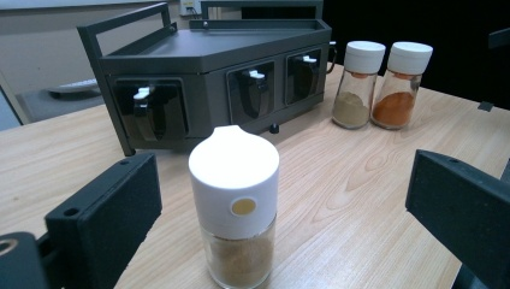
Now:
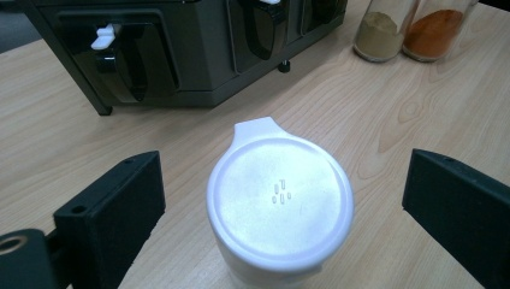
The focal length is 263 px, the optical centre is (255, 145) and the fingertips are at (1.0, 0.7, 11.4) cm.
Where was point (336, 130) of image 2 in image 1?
[311, 174]
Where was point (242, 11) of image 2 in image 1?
[238, 83]
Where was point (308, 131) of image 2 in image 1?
[288, 174]
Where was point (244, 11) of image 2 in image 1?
[240, 83]
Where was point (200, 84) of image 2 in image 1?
[203, 132]
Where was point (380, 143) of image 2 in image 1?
[348, 185]
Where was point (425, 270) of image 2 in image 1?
[379, 281]
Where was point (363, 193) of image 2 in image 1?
[330, 219]
